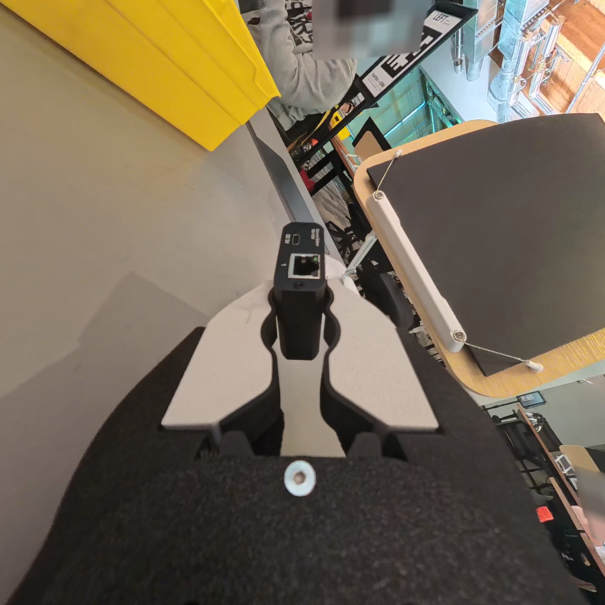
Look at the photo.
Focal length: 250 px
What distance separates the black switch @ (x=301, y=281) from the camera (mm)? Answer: 102 mm.
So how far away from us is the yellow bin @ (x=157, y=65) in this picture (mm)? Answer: 218 mm.
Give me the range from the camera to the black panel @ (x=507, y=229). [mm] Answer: 312 mm.
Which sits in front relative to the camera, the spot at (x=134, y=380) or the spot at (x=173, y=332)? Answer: The spot at (x=134, y=380).
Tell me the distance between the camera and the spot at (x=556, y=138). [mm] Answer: 368 mm.
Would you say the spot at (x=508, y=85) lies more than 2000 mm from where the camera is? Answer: Yes.
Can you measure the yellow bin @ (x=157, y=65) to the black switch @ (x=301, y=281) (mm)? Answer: 259 mm.
